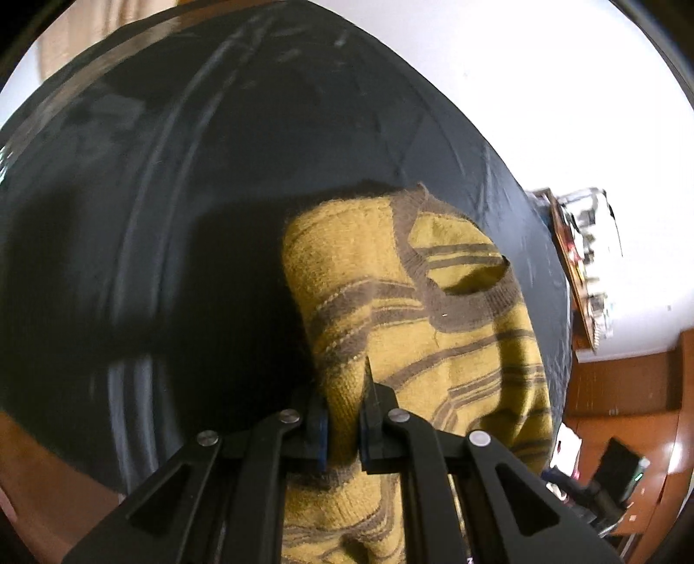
the depth at the dark tabletop located at 174,217? [centimeters] 14.7 cm.
How far away from the viewer does pixel 160,102 sit? [centimeters] Maybe 14.5 cm.
Please tell me the depth of pixel 172,283 as seen from the camera. [centimeters] Close to 14.2 cm.
Not the pixel distance, the real one: how far is pixel 160,102 from the dark tabletop located at 174,217? [centimeters] 12.8 cm or so.
